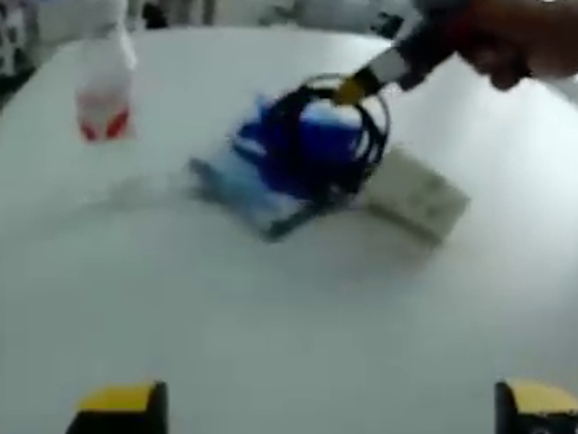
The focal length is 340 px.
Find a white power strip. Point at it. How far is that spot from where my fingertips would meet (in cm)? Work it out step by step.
Where the fingertips would meet: pixel (320, 378), depth ≈ 12.4 cm
White power strip: pixel (404, 187), depth ≈ 28.5 cm
Forward = object depth - fingertip depth = 28.5 - 12.4 = 16.1 cm
Right of the fingertips ≈ 6.8 cm
Down from the fingertips ≈ -10.0 cm
Total distance = √(forward² + right² + down²) = √(16.1² + 6.8² + (-10.0)²) = 20.1 cm
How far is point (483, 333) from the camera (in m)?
0.243
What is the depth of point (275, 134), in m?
0.308
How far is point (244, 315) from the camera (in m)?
0.215
